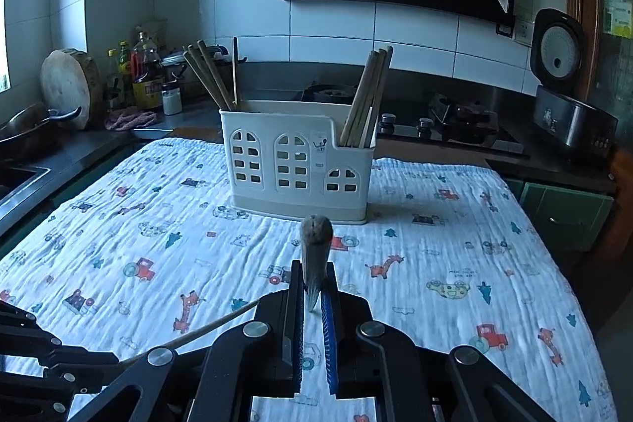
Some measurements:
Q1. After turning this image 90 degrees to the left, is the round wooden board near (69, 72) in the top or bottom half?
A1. bottom

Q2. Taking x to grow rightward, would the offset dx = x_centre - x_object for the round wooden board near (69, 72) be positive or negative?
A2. positive

